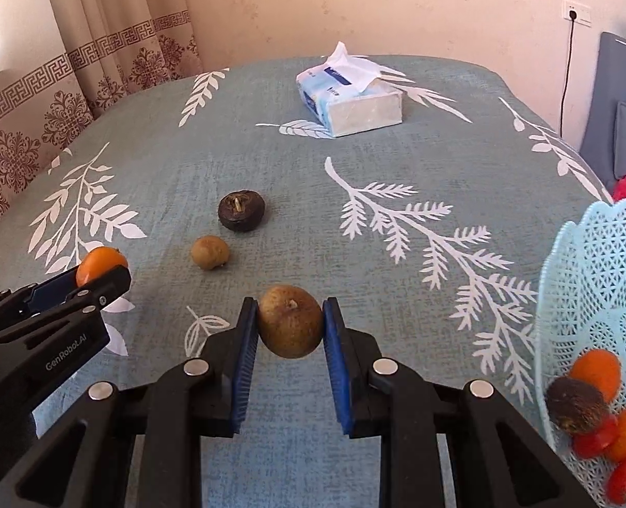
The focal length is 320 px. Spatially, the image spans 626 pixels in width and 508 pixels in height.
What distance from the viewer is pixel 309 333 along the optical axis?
0.374 feet

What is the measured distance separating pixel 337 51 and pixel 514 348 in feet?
1.288

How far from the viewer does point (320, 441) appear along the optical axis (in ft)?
0.486

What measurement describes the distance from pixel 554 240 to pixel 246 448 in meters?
0.270

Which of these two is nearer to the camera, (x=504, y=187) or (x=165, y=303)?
(x=165, y=303)

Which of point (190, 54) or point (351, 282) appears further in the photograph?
point (190, 54)

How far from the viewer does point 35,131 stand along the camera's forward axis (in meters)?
0.414

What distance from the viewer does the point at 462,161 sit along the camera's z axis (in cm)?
28.7

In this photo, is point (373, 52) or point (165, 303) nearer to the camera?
point (165, 303)

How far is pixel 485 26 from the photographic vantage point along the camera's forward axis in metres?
0.799

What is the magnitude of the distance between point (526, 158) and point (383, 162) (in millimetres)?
169

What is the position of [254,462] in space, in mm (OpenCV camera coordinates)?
(-28, 112, 141)

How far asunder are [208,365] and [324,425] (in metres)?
0.104

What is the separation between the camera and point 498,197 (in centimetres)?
25.1

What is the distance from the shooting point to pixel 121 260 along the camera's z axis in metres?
0.186

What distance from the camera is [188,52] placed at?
88.5 cm

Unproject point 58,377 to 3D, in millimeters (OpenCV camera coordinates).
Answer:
(-100, 53, 90)
